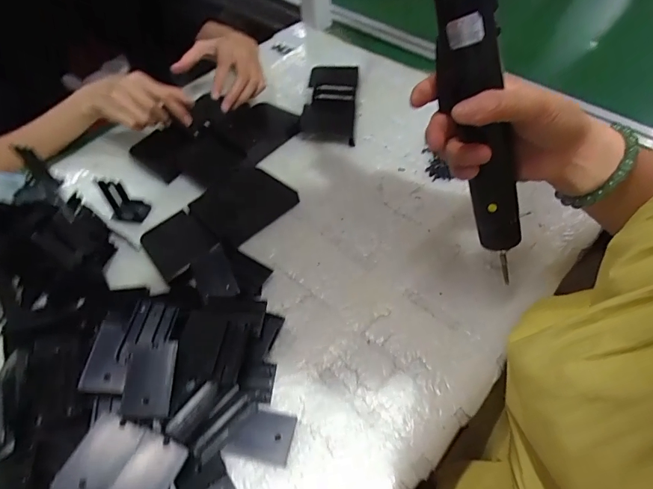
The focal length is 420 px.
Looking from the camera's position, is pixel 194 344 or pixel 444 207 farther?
pixel 444 207

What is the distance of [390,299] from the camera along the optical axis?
39.8cm

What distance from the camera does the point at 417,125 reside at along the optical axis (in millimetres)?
549

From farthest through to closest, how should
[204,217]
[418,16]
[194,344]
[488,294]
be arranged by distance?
[418,16], [204,217], [488,294], [194,344]

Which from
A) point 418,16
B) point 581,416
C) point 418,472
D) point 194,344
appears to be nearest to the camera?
point 581,416

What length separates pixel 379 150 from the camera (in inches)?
20.53

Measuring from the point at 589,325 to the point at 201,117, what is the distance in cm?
47.5

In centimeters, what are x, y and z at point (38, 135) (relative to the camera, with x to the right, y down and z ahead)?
(-36.5, -13.8, 53.7)

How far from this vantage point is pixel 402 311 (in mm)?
389

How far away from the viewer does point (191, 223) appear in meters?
0.443

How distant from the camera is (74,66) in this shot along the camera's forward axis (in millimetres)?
914

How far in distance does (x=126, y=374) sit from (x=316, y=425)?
0.157m

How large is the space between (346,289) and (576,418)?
0.232 m

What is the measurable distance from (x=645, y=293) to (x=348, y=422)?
0.734 feet

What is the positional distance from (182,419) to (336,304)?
0.531 feet

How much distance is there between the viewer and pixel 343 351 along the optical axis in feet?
1.207

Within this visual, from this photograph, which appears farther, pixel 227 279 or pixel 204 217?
pixel 204 217

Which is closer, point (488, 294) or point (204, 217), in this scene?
point (488, 294)

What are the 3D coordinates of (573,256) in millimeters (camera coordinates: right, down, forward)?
(248, 12, 416)

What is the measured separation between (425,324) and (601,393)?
0.191 m

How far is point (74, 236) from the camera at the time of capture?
417 mm

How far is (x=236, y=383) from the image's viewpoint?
1.113 ft

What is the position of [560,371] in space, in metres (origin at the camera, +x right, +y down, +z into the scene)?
(0.126, 0.068, 0.222)
